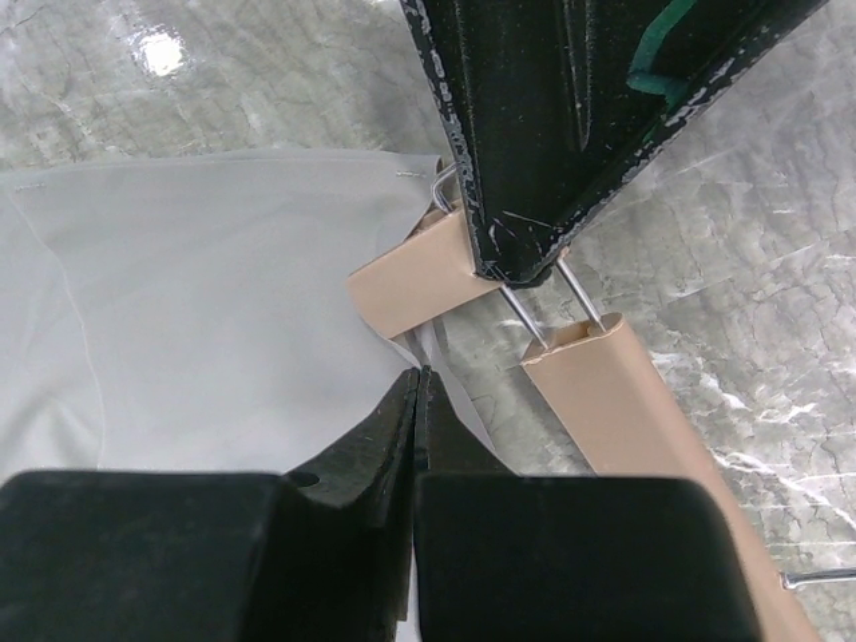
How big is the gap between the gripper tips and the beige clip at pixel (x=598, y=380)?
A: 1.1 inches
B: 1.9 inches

B

